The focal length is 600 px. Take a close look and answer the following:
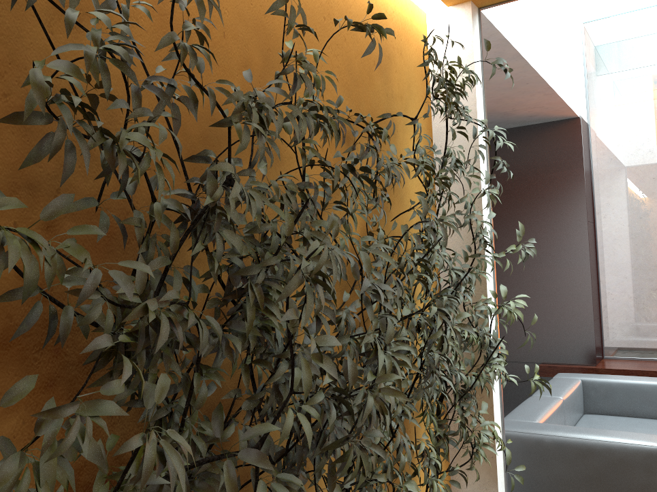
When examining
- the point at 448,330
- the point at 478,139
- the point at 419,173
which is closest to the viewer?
the point at 419,173

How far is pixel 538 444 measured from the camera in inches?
134

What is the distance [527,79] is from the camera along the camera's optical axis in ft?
15.1

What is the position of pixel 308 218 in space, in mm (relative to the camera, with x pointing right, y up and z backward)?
(-60, 82, -1782)

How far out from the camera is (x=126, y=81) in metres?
1.26

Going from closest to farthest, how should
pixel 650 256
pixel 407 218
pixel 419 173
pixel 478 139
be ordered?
1. pixel 419 173
2. pixel 407 218
3. pixel 478 139
4. pixel 650 256

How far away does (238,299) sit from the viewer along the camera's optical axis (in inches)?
55.4

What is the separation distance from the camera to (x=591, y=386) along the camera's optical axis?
4.87m

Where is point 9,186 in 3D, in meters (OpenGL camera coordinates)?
(-0.66, 0.12, -1.24)

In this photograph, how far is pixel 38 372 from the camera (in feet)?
4.17

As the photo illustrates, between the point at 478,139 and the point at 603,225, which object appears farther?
the point at 603,225

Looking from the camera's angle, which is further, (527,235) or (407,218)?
(527,235)

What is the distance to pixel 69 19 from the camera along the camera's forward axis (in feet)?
3.82

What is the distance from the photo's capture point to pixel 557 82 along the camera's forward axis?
505 cm

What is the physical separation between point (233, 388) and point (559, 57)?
4.54 meters

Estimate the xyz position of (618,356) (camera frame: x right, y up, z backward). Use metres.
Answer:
(2.91, -1.12, -6.10)

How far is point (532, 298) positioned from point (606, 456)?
2989 millimetres

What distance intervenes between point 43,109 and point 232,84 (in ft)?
1.46

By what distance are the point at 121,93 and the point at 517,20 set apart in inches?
127

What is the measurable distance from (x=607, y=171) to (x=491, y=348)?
4.17 metres

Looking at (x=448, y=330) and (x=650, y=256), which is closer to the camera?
(x=448, y=330)

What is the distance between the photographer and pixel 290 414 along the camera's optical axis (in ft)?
3.92

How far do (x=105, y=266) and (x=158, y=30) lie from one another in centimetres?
66
